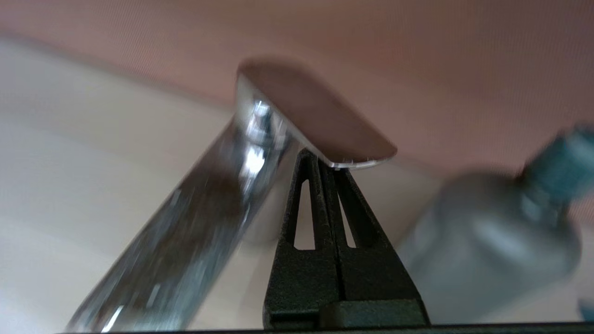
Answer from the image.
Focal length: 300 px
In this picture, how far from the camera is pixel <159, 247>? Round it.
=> 5 inches or so.
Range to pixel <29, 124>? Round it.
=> Somewhere near 11 inches.
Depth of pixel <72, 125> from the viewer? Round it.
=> It's 11 inches away.
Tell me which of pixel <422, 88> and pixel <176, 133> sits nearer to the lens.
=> Going with pixel <422, 88>.
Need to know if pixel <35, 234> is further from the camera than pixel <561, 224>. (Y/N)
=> Y
